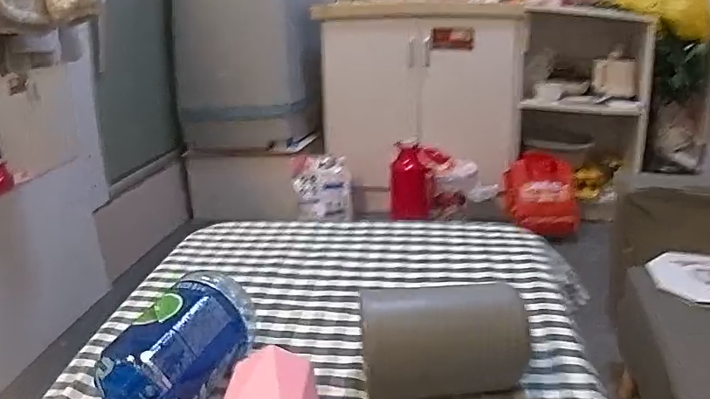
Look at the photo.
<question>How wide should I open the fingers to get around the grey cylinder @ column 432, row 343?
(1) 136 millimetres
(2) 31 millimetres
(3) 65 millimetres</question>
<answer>(3) 65 millimetres</answer>
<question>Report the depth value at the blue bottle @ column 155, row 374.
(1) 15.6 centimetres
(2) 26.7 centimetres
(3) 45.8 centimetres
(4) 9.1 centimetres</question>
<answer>(2) 26.7 centimetres</answer>
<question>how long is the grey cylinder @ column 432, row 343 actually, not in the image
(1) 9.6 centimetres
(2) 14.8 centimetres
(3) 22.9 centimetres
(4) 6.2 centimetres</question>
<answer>(1) 9.6 centimetres</answer>
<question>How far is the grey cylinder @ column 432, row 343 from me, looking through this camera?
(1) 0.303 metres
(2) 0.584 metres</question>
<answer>(1) 0.303 metres</answer>
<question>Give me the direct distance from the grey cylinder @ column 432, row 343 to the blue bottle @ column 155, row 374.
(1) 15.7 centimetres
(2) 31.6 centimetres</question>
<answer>(1) 15.7 centimetres</answer>
